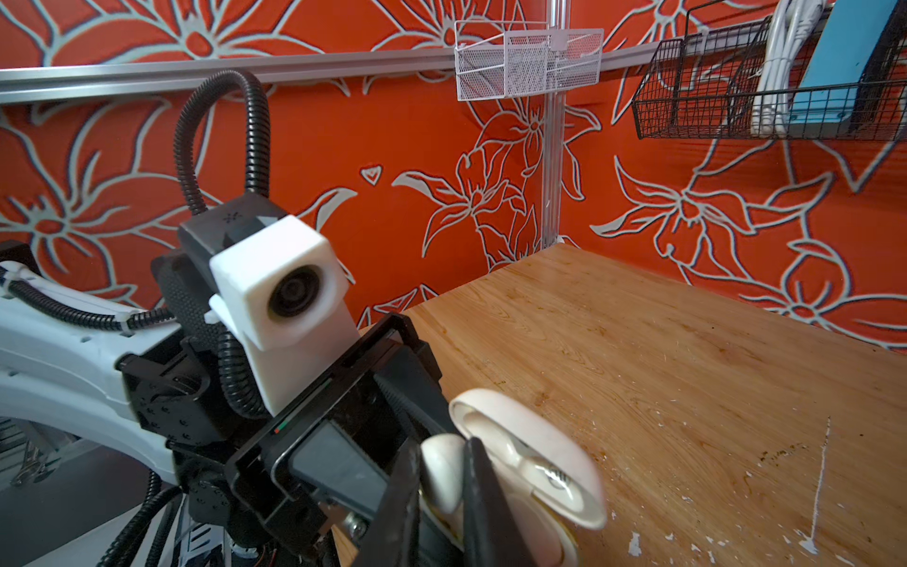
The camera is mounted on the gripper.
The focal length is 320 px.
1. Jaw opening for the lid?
0.8 inches.
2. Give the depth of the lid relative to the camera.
3.7 inches.
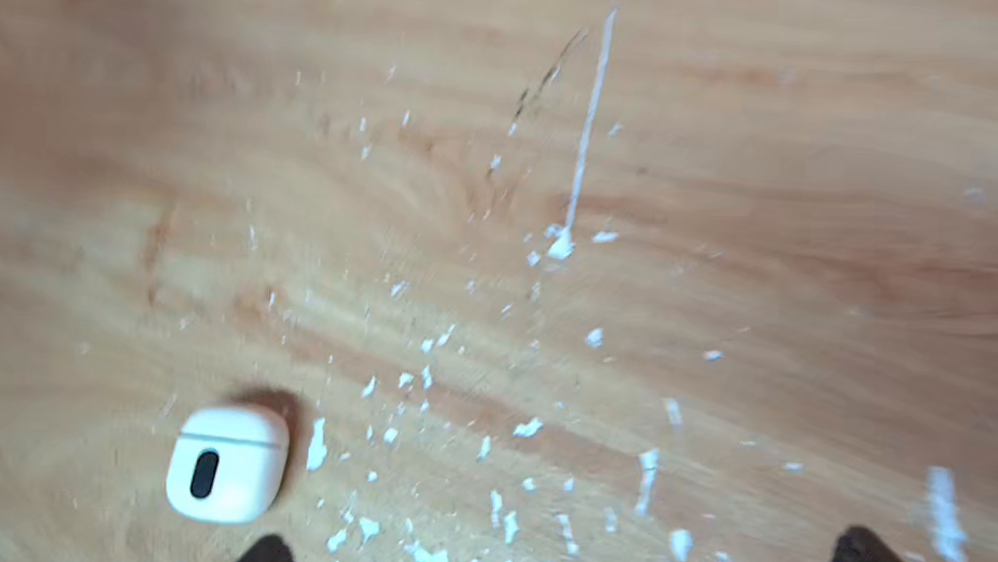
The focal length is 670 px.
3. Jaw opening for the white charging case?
2.0 inches.
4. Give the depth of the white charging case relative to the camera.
11.6 inches.
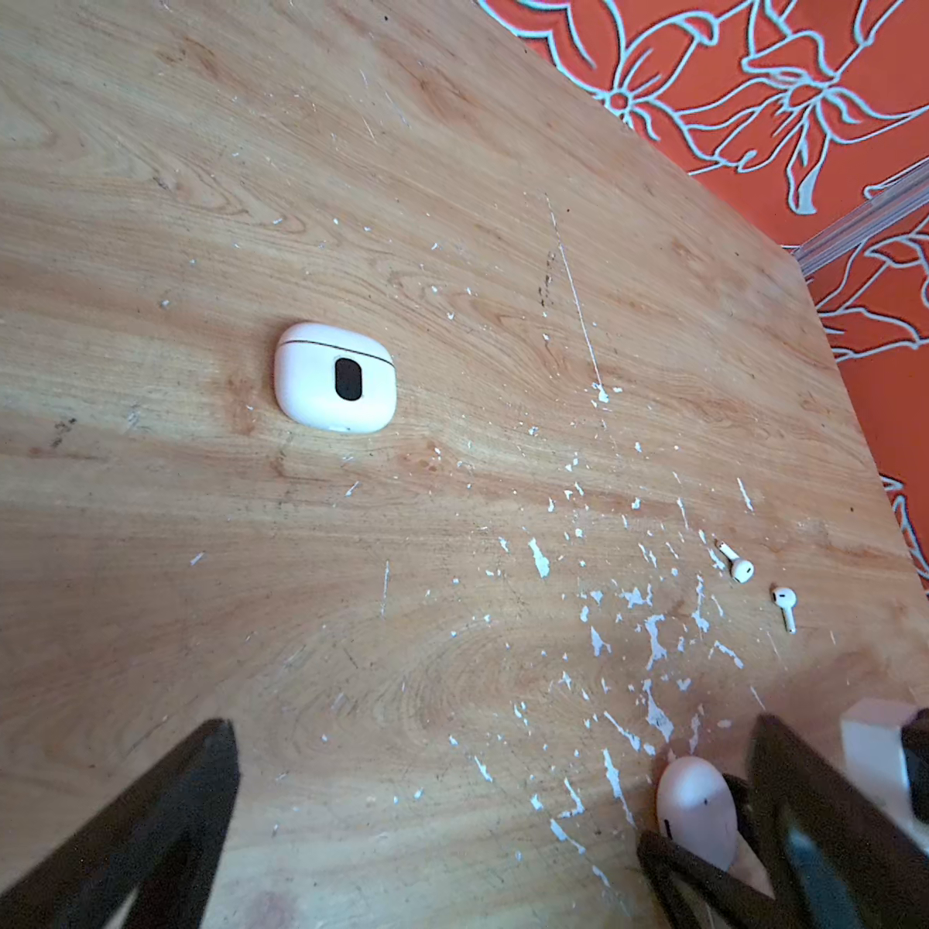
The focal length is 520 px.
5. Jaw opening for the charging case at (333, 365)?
2.0 inches.
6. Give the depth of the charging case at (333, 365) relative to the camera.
8.9 inches.
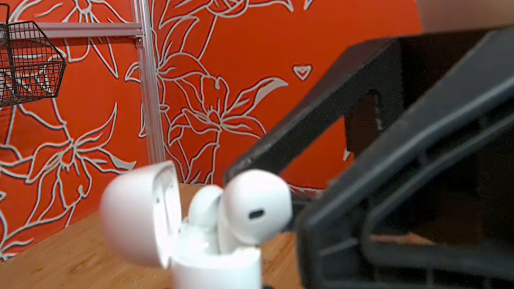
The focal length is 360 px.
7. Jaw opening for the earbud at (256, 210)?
0.7 inches.
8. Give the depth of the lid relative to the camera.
3.1 inches.
